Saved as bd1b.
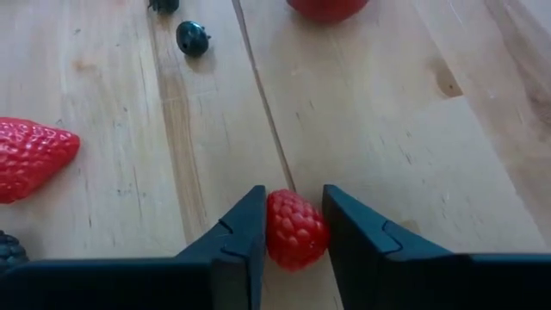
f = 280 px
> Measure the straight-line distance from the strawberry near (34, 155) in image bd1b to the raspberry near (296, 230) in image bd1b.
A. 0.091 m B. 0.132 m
A
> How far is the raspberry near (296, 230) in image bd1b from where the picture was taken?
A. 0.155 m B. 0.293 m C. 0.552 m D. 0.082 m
D
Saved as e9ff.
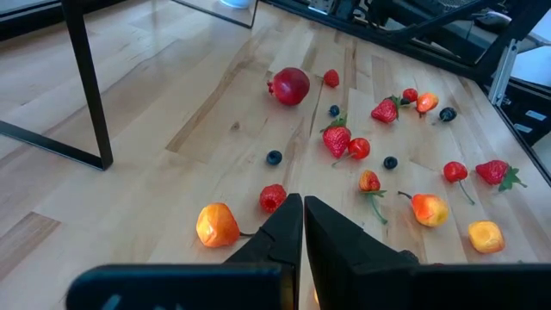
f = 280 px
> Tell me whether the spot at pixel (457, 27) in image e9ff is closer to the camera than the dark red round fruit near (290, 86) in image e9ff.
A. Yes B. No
B
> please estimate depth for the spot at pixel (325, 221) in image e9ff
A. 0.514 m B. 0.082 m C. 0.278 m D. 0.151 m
B
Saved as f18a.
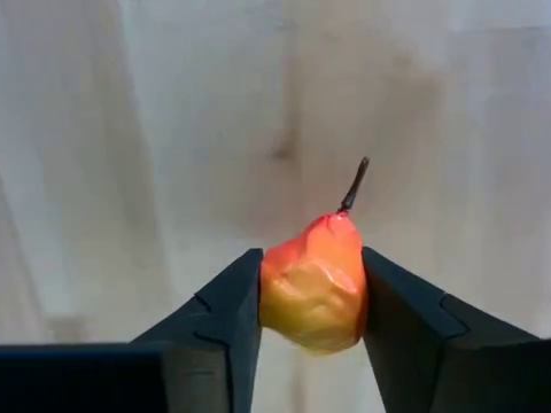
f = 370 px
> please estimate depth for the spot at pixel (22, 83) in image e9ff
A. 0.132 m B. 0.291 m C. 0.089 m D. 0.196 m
B
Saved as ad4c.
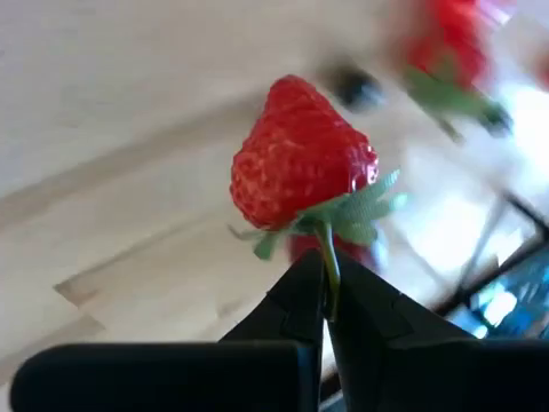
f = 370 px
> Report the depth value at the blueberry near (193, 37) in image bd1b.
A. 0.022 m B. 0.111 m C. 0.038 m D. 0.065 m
B
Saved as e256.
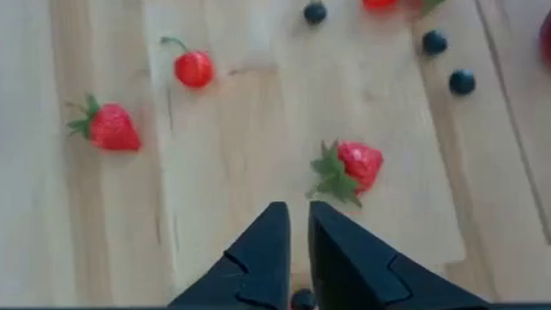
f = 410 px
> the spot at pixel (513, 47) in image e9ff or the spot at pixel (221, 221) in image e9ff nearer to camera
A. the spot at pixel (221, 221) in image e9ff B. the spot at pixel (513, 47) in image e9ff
A
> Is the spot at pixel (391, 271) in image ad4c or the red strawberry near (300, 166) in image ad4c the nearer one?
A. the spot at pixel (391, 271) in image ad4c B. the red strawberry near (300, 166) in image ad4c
B
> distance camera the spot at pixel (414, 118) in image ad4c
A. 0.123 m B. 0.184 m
B
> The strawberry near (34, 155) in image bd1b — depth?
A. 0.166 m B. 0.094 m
B
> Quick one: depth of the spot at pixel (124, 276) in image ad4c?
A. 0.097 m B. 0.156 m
B
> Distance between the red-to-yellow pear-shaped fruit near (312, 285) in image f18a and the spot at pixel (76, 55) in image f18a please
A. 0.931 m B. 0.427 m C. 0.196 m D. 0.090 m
D
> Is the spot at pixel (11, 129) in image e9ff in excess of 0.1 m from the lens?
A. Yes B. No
A
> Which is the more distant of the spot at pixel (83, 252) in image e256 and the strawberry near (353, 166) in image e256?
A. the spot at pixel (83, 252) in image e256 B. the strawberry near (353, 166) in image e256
A
